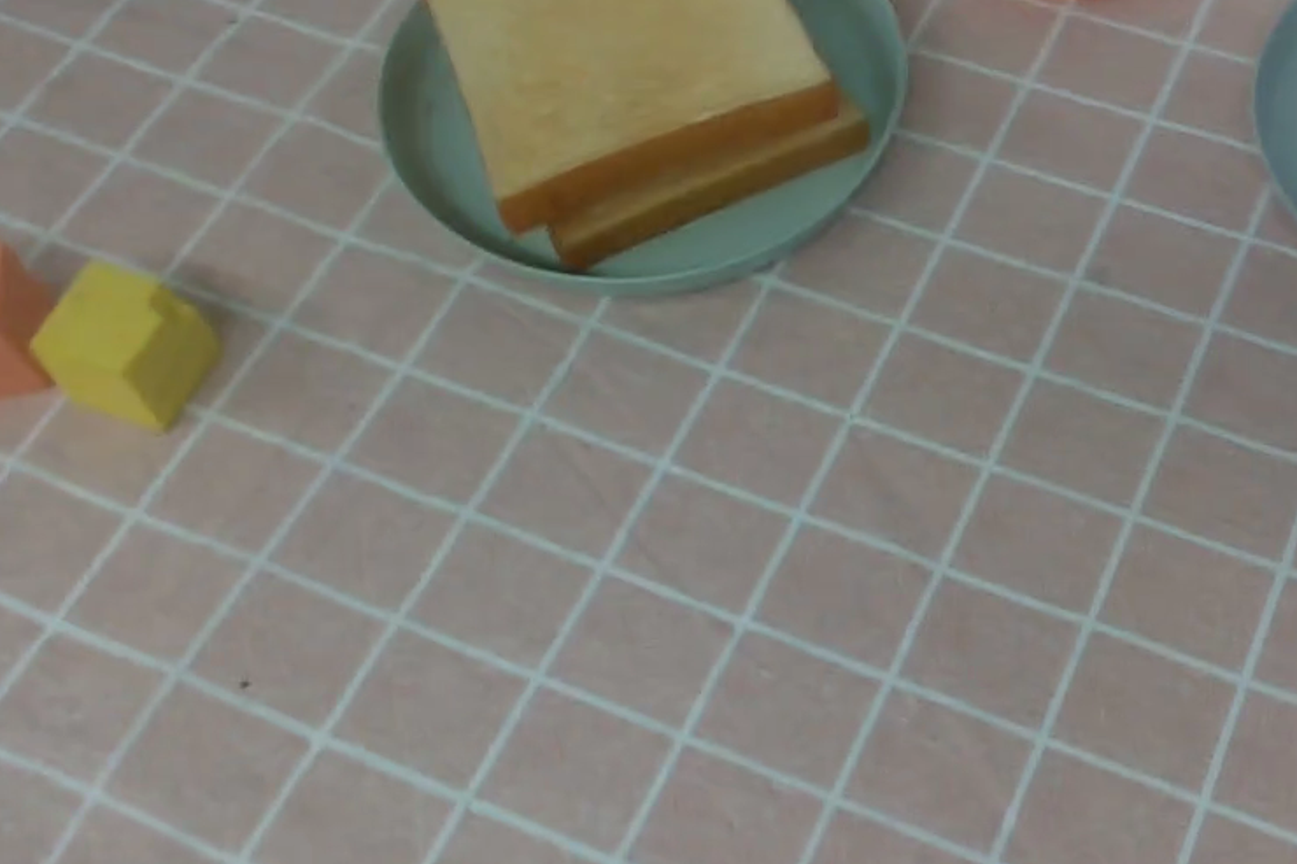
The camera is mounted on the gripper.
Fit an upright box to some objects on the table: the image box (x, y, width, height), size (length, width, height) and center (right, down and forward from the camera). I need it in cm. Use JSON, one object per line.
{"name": "yellow block", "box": [32, 261, 187, 170], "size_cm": [3.8, 3.7, 3.6], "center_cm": [-16.2, -2.4, 54.0]}

